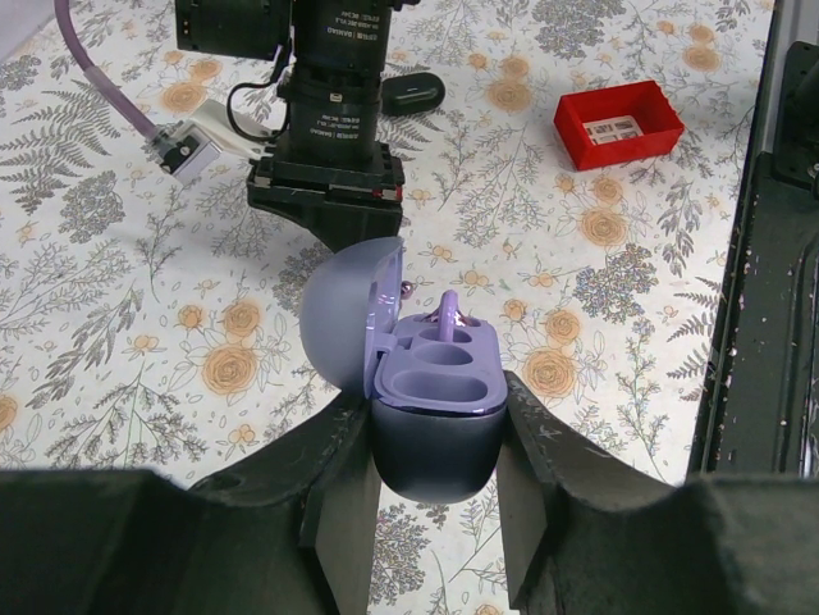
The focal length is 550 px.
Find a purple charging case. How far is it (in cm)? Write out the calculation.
Location: (419, 359)
Opposite edges: (344, 250), (486, 482)
Span in pixels = √((486 − 344)² + (482 − 250)²) = 272 px
Physical span ≈ 5.8 cm
Depth = focal length × physical span / span in pixels = 550 × 5.8 / 272 = 11.7 cm
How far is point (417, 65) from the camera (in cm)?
55.7
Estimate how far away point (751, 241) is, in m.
0.479
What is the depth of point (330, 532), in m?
0.076
